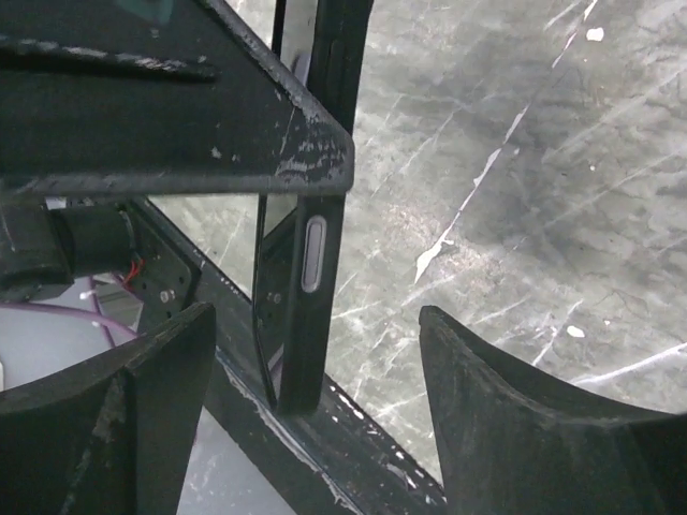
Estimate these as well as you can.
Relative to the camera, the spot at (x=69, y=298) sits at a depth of 508 millimeters.
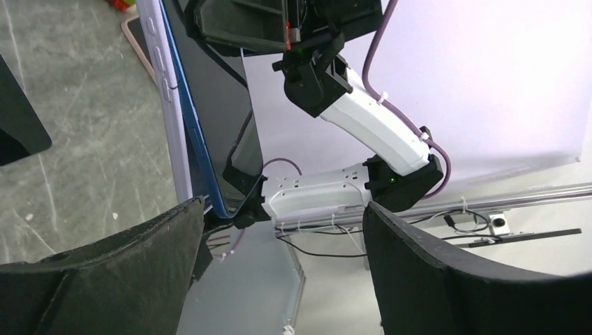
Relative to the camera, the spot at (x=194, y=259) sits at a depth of 136 millimeters.
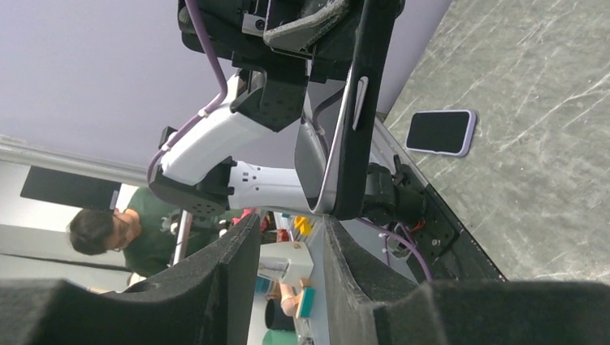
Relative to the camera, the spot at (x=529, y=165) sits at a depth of 459 millimeters.
